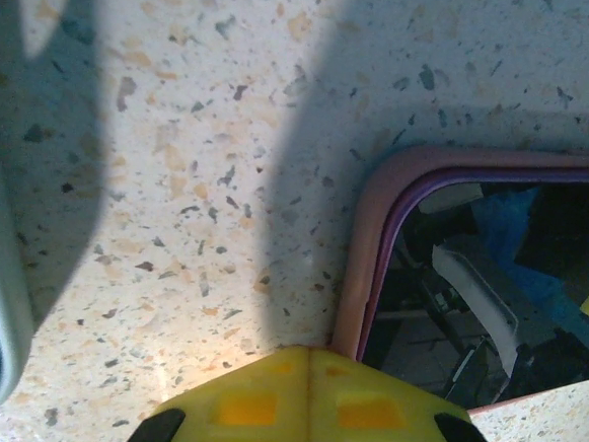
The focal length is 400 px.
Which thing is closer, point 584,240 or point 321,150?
point 321,150

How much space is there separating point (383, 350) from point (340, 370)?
18 mm

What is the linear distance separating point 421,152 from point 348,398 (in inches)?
1.88

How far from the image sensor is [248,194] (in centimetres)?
7.2

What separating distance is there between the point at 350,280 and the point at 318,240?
0.035ft

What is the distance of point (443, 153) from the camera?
76 mm

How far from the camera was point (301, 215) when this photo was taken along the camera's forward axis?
0.078 meters

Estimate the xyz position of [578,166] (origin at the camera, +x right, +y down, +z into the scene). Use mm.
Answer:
(63, -12, 85)

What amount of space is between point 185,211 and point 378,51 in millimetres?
45

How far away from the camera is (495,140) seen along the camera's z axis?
88 millimetres

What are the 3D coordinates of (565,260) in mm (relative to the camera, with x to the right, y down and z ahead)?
(68, 10, 96)

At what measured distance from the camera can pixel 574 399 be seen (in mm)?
158

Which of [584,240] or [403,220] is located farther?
[584,240]

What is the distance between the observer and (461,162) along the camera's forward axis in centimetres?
7.5

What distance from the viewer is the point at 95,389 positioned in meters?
0.076

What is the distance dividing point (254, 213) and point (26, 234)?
0.120ft

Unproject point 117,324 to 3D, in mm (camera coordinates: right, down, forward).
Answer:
(-33, 19, 73)

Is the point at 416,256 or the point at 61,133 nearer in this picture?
the point at 61,133

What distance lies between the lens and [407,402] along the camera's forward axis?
0.213ft

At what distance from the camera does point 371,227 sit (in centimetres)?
7.5

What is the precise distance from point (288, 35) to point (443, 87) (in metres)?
0.034
